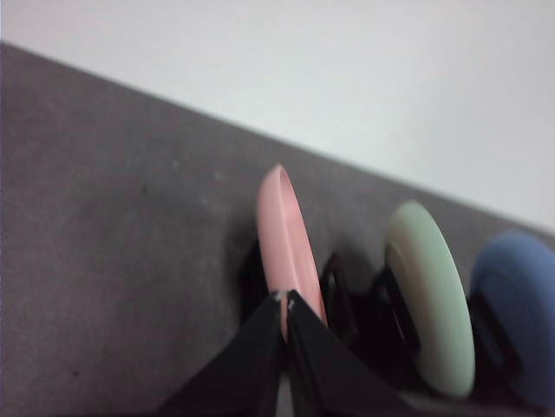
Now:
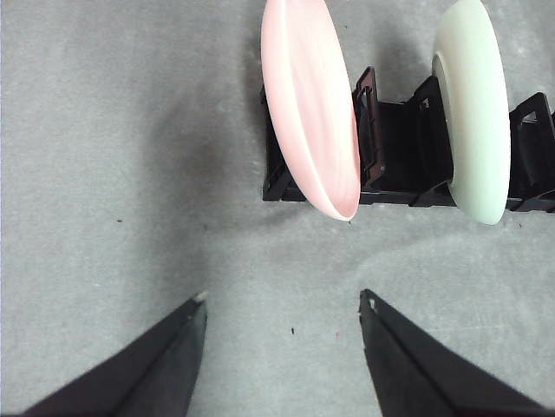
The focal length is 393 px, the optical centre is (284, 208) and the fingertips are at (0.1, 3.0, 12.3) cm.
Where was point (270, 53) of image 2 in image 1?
[268, 213]
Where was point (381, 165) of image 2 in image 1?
[353, 328]
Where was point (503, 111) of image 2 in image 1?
[458, 284]
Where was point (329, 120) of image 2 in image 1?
[303, 287]
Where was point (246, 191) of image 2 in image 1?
[215, 355]
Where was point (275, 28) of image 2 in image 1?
[274, 196]
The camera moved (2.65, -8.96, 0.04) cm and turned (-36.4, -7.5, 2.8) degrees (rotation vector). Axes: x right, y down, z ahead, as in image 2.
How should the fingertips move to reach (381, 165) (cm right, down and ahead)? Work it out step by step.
Same point in image 1: (353, 328)
Lens distortion: small
Without the rotation = (353, 328) rotated by (36.4, 7.5, -2.8) degrees = (411, 64)
Parallax in y = 64 - 165 = -101 px
Pixels from centre = 64 - 208 = -144 px
Depth = (focal length * move down - pixels from centre * move ahead) / parallax = (393 * (-8.96) - (-144) * 0.04) / (-101) = (-3521.28 - (-5.76)) / (-101) = -3515.52 / (-101) = 34.8 cm
Right of the camera = (x - centre x) * depth / focal length = (381 - 284) * 34.8 / 393 = 8.6 cm
Down from the camera = (y - centre y) * depth / focal length = (165 - 208) * 34.8 / 393 = -3.8 cm
From the fingertips = (right, down, depth) - fingertips = (8.6, -3.8, 34.8) - (0.1, 3.0, 12.3) = (8.5, -6.8, 22.5) cm
Between the fingers? no
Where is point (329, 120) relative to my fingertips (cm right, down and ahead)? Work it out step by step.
Same point in image 1: (303, 287)
Lens distortion: small
Without the rotation = (303, 287) rotated by (36.4, 7.5, -2.8) degrees = (358, 21)
Parallax in y = 21 - 120 = -99 px
Pixels from centre = 21 - 208 = -187 px
Depth = (focal length * move down - pixels from centre * move ahead) / parallax = (393 * (-8.96) - (-187) * 0.04) / (-99) = (-3521.28 - (-7.48)) / (-99) = -3513.8 / (-99) = 35.5 cm
Right of the camera = (x - centre x) * depth / focal length = (329 - 284) * 35.5 / 393 = 4.1 cm
Down from the camera = (y - centre y) * depth / focal length = (120 - 208) * 35.5 / 393 = -7.9 cm
From the fingertips = (right, down, depth) - fingertips = (4.1, -7.9, 35.5) - (0.1, 3.0, 12.3) = (4.0, -10.9, 23.2) cm
Between the fingers? no
